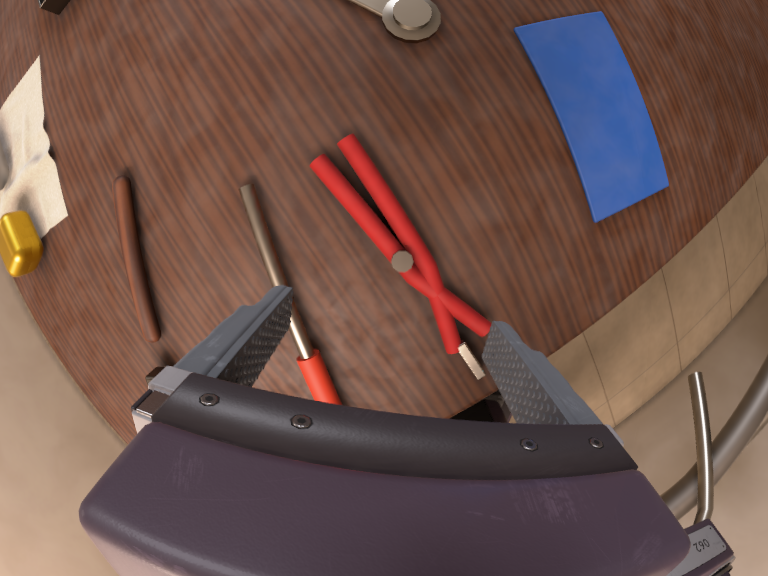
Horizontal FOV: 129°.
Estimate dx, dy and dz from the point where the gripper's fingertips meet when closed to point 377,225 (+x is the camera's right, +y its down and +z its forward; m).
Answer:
(-0.010, -0.076, 0.114)

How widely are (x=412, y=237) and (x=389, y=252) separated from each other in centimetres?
2.5

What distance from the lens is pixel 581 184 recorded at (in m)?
0.300

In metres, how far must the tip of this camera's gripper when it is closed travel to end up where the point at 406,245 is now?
0.136

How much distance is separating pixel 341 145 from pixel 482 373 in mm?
266

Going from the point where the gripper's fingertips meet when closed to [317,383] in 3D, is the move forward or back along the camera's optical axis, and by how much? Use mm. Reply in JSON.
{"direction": "forward", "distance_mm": 151}

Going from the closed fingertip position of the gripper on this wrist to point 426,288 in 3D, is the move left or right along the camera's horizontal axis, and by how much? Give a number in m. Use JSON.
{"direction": "right", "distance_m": 0.036}

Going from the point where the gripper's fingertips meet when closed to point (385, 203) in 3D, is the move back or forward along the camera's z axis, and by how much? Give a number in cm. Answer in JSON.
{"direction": "forward", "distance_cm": 10.8}

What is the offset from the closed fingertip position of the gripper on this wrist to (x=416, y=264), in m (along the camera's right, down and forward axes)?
(0.026, -0.042, 0.128)

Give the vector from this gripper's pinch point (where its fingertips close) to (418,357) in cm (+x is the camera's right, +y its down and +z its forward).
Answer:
(3.3, 5.4, 17.1)

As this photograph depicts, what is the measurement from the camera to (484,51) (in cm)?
26.4

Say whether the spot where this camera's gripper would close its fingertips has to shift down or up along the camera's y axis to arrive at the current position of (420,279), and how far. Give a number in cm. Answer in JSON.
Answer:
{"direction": "up", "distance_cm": 2.8}

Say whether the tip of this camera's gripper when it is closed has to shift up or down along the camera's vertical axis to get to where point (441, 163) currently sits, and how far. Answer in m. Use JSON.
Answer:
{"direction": "up", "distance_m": 0.136}

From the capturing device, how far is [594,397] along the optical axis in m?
1.296

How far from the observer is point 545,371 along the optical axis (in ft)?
0.418

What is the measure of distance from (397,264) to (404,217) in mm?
43

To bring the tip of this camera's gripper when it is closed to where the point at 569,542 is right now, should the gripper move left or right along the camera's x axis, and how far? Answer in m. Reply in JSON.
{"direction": "right", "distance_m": 0.027}

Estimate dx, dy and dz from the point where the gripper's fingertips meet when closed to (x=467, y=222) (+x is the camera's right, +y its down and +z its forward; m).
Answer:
(0.076, -0.083, 0.130)

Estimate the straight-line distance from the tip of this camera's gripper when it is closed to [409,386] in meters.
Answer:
0.204

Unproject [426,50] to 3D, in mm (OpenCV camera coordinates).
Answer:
(40, -225, 266)
